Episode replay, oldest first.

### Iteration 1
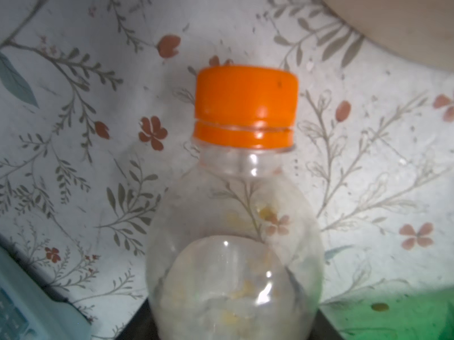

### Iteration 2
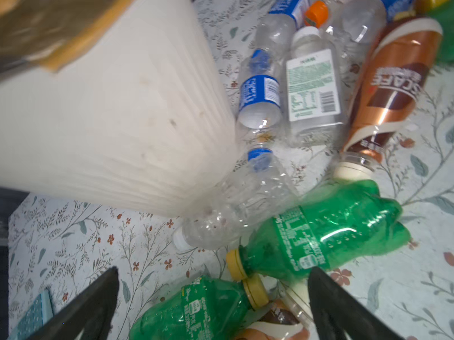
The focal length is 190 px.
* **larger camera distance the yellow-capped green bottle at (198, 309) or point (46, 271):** point (46, 271)
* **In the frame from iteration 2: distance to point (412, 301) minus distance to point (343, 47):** -7.8cm
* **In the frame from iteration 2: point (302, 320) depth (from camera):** 17.9cm
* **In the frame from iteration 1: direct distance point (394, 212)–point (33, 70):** 19.8cm
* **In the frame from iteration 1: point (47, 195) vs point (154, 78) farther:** point (47, 195)
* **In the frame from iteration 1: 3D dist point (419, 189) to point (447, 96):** 3.5cm
